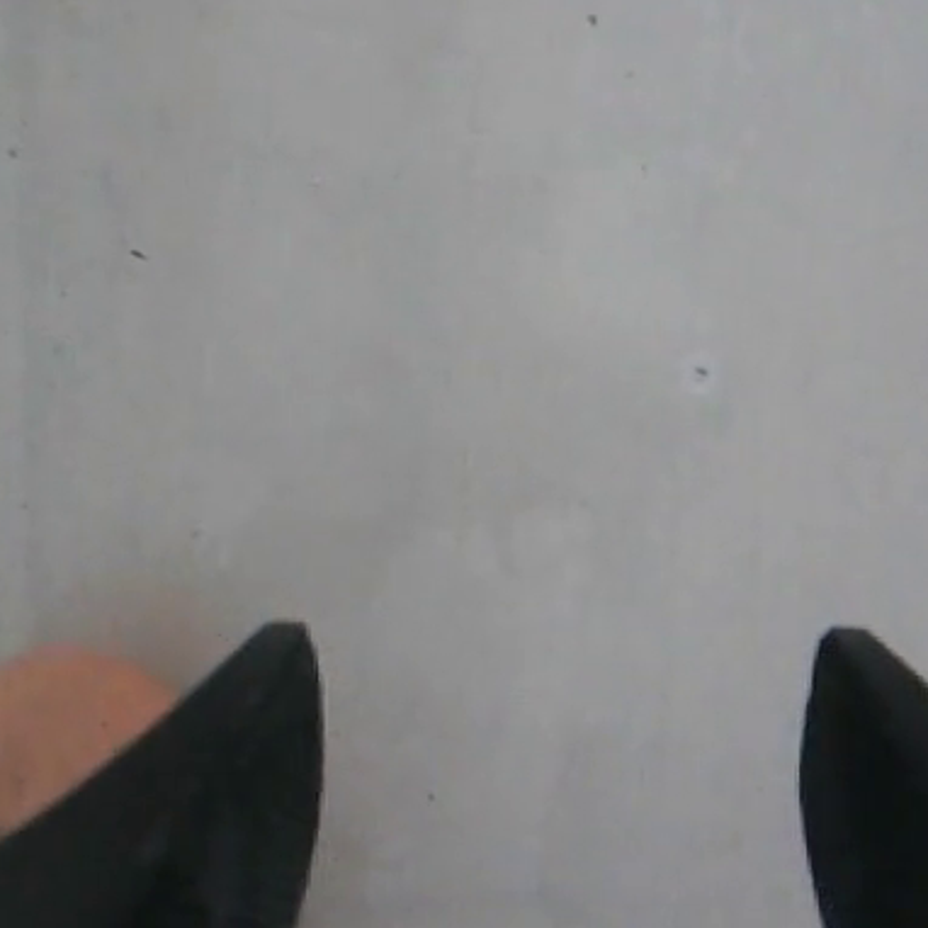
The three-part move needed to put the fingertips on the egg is 8.0cm to the left, 3.8cm down and 5.3cm forward.
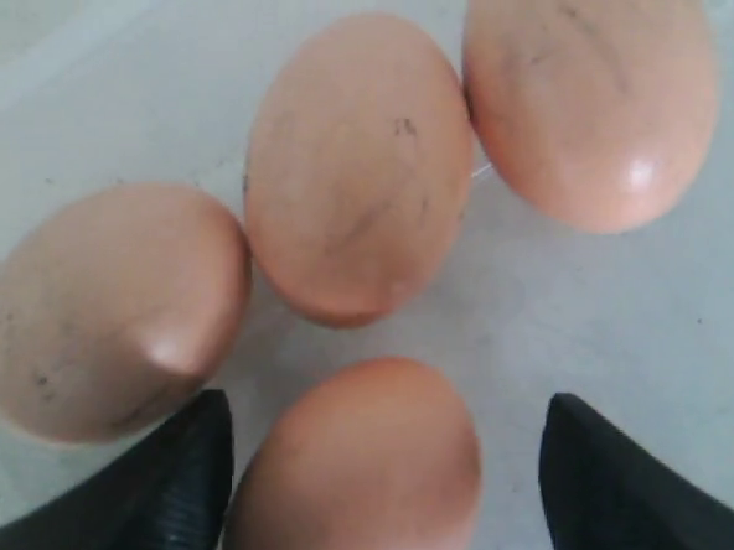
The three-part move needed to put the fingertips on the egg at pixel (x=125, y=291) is 4.3cm to the left, 3.4cm up and 0.9cm back.
